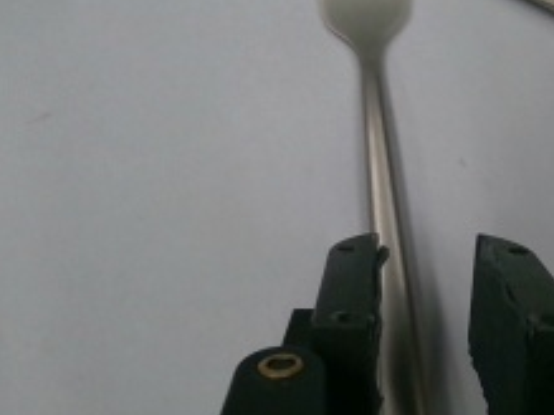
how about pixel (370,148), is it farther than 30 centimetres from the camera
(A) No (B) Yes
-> (A) No
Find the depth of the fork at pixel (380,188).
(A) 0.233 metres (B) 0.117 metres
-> (B) 0.117 metres
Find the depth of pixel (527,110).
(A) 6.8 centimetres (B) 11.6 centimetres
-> (B) 11.6 centimetres
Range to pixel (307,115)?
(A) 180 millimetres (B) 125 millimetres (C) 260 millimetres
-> (B) 125 millimetres
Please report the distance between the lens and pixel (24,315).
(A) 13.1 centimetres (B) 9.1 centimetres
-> (A) 13.1 centimetres
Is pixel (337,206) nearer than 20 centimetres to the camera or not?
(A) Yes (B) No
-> (A) Yes
